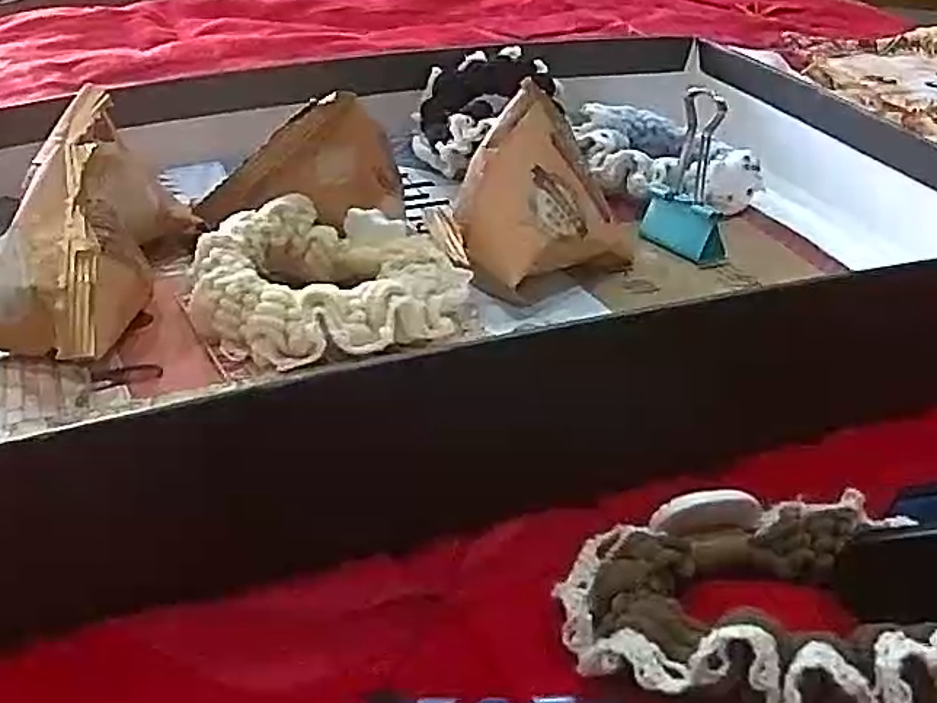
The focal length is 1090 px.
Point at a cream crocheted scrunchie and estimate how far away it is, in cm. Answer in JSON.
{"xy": [342, 294], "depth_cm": 25.0}
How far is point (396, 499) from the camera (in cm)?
20.1
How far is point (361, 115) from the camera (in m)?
0.282
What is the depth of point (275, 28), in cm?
55.0
